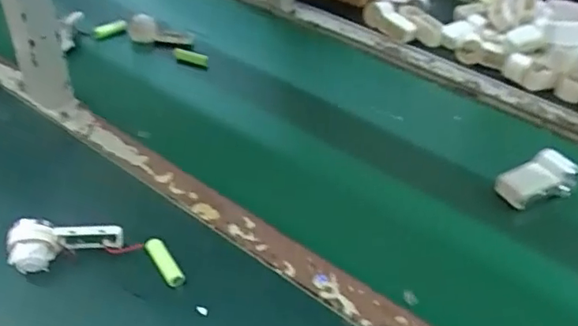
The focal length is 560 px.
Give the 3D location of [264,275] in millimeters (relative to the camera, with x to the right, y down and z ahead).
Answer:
(-23, 107, 532)

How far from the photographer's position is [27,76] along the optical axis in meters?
0.75

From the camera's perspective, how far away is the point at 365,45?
941mm

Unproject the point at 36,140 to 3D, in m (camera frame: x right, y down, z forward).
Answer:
(-0.314, -0.028, 0.710)

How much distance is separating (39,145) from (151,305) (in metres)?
0.30

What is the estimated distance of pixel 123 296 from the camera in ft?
1.69

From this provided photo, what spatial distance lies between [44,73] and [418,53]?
0.55m

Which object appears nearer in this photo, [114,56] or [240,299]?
[240,299]

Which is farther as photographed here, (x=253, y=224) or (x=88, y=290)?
(x=253, y=224)

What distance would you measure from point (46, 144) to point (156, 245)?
0.26m

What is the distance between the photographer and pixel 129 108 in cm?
88.1

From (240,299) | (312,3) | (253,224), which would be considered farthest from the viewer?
(312,3)

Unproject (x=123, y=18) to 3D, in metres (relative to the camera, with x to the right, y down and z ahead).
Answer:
(-0.279, -0.244, 0.964)

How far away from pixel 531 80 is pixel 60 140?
2.106 feet

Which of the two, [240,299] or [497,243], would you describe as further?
[497,243]

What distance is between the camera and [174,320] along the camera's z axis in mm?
497

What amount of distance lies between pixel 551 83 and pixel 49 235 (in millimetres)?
673

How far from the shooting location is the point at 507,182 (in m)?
0.63

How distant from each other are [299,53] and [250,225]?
0.60 m

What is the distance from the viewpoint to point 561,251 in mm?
580

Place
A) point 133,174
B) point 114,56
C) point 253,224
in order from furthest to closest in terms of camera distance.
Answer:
point 114,56
point 133,174
point 253,224

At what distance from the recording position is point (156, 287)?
51.5cm

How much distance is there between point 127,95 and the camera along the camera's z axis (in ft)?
2.88
